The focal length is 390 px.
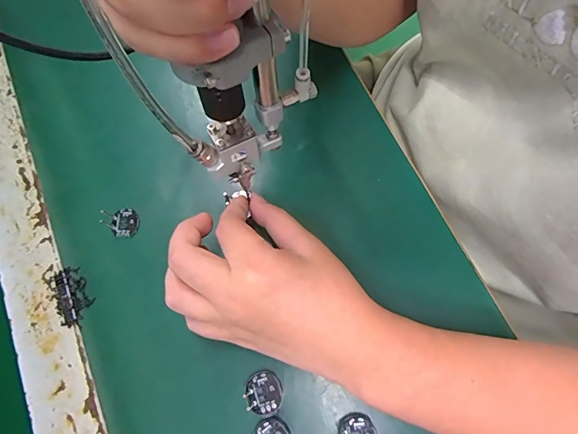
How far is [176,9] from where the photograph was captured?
13.9cm

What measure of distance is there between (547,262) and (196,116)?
0.293 metres

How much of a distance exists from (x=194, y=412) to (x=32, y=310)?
0.150 m

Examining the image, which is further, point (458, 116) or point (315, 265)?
point (458, 116)

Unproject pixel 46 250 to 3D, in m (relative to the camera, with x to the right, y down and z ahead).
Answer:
(-0.198, 0.028, 0.320)

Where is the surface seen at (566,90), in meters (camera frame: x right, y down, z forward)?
(0.169, -0.077, 0.240)

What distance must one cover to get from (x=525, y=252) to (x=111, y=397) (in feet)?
1.044

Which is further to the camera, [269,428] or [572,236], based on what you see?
[269,428]

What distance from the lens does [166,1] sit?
0.449 ft

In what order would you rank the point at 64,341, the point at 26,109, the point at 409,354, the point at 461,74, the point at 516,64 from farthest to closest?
1. the point at 26,109
2. the point at 461,74
3. the point at 64,341
4. the point at 516,64
5. the point at 409,354

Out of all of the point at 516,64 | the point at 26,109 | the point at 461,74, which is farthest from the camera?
the point at 26,109

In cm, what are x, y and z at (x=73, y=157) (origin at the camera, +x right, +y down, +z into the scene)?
(-18.7, -5.2, 34.0)

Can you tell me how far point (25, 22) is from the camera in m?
0.403

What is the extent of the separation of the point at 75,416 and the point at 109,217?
0.489ft

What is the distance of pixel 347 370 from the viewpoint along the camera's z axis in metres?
0.239

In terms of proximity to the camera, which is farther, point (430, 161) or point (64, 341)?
point (430, 161)

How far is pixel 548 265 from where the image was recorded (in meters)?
0.267

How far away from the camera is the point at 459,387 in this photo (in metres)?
0.223

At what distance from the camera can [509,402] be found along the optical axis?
220 mm

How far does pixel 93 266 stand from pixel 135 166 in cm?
8.9

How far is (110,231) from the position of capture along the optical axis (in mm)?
322

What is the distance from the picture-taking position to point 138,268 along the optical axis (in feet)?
1.050

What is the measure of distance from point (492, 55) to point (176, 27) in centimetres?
23.2
